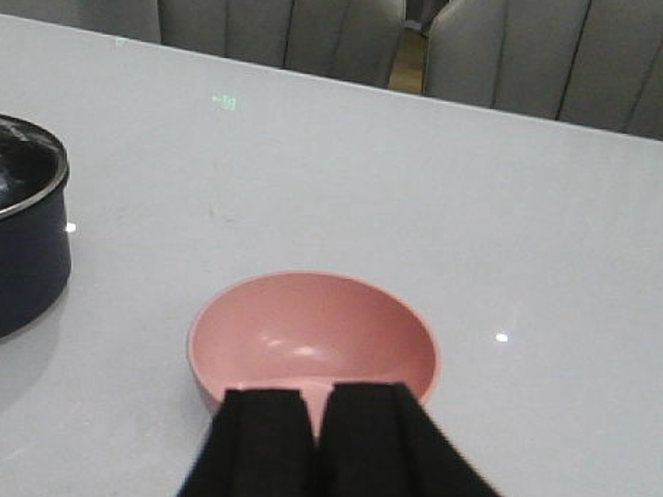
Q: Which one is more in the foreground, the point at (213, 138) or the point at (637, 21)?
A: point at (213, 138)
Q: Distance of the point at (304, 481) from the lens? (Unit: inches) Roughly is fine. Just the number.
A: 4
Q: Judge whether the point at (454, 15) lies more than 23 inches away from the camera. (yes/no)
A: Yes.
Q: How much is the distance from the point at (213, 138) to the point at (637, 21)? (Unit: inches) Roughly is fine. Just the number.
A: 32
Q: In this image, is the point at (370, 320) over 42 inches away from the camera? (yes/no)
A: No.
